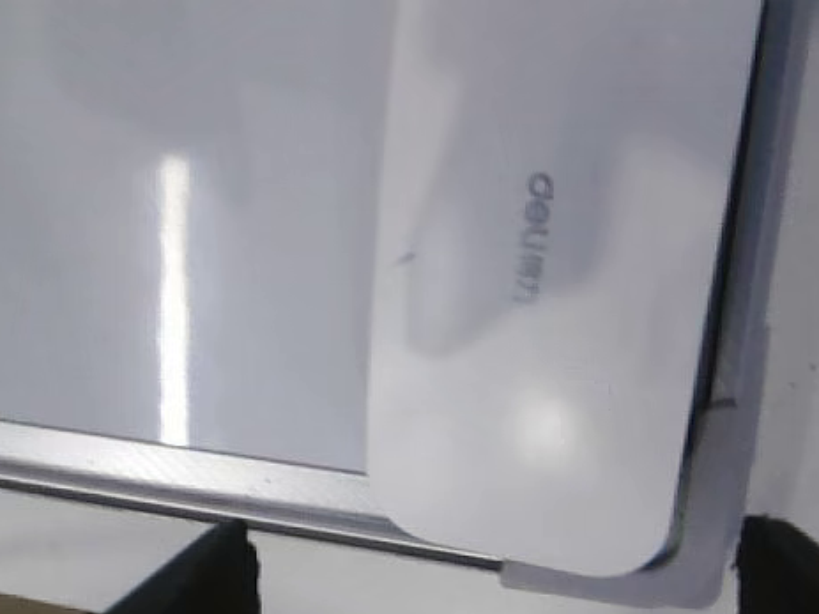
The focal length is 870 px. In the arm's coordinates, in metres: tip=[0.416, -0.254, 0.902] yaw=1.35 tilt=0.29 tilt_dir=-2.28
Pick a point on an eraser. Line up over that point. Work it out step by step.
Eraser: at (551, 266)
Where the gripper would land: (551, 453)
Offset right in the image ≈ -0.001 m
Offset up in the image ≈ 0.037 m
Image right, in the arm's axes = (cos(yaw), sin(yaw)) = (cos(1.35), sin(1.35)) = (0.219, 0.976)
Image up, in the arm's axes = (-sin(yaw), cos(yaw)) = (-0.976, 0.219)
Move = offset right · image right + offset up · image up = -0.001 · (0.219, 0.976) + 0.037 · (-0.976, 0.219) = (-0.036, 0.007) m
New position = tip + move = (0.416, -0.254) + (-0.036, 0.007) = (0.380, -0.247) m
Distance to move = √((-0.036)² + 0.007²) = 0.037 m
Lined up to begin with (within 0.02 m)? 0.037 ≥ 0.02, so no
